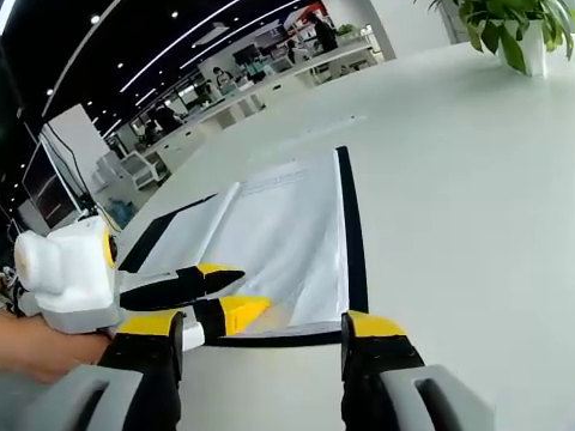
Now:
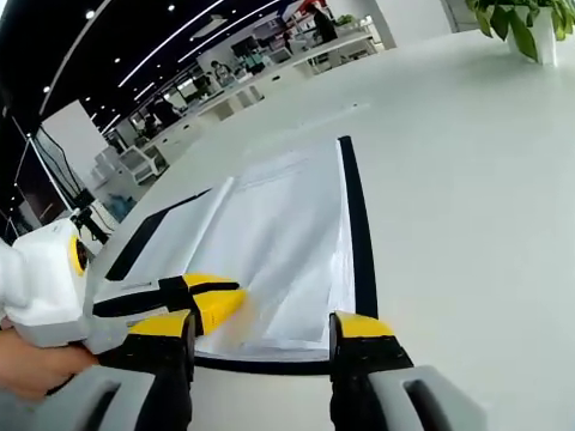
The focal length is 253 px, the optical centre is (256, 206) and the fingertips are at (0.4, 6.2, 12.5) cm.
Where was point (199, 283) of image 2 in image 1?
[213, 271]
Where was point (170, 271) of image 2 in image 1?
[183, 265]
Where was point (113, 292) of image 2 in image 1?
[135, 282]
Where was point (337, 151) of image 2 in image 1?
[334, 160]
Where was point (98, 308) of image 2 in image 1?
[124, 297]
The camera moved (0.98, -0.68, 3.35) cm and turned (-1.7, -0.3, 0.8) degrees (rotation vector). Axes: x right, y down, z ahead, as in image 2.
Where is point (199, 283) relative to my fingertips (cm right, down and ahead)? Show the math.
Match in image 1: (213, 271)
Lens distortion: too large to triangulate
Depth ≈ 20.6 cm
Right of the camera ≈ -4.8 cm
Down from the camera ≈ 6.6 cm
From the fingertips = (right, down, depth) - fingertips = (-4.8, 6.6, 20.6) - (0.4, 6.2, 12.5) = (-5.2, 0.4, 8.1) cm
Between the fingers? no
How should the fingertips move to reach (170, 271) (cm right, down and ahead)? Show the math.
Match in image 1: (183, 265)
Lens distortion: small
Corrected for the turn = (183, 265) rotated by (1.7, 0.3, -0.8) degrees = (186, 258)
Disparity in x = 186 - 170 = 16 px
Pixels from centre = 186 - 256 = -70 px
Depth = (focal length · move right - pixels from centre · move ahead) / disparity = (253 · 0.98 - (-70) · 3.35) / 16 = (247.94 - (-234.5)) / 16 = 482.44 / 16 = 30.2 cm
Right of the camera ≈ -10.8 cm
Down from the camera ≈ 8.2 cm
From the fingertips = (right, down, depth) - fingertips = (-10.8, 8.2, 30.2) - (0.4, 6.2, 12.5) = (-11.2, 2.0, 17.7) cm
Between the fingers? no
